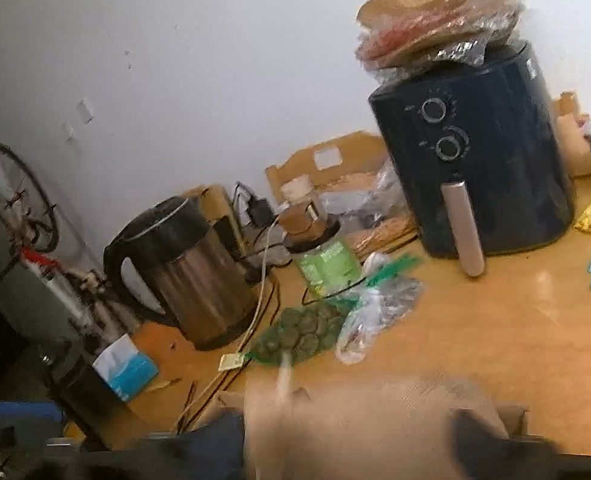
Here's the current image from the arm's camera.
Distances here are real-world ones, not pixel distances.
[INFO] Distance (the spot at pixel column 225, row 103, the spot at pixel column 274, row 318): 0.689 m
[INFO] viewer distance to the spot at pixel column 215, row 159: 1.324 m
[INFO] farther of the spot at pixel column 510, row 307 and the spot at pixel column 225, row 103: The spot at pixel column 225, row 103
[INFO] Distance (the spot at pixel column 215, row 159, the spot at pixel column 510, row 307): 1.016 m
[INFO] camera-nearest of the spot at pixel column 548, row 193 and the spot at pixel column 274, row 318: The spot at pixel column 548, row 193
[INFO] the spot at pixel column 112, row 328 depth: 1.962 m
